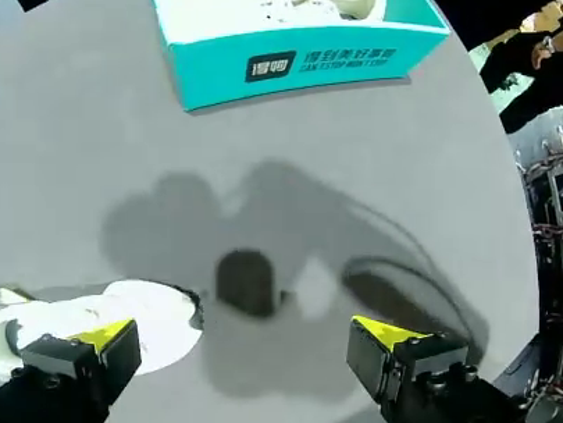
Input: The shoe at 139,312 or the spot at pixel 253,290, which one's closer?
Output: shoe at 139,312
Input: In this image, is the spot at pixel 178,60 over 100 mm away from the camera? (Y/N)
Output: Y
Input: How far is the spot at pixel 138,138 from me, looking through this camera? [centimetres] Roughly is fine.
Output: 34
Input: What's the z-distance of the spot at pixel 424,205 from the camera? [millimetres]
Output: 413
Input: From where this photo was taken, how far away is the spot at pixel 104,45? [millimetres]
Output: 340
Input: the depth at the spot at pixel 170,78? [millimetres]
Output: 355
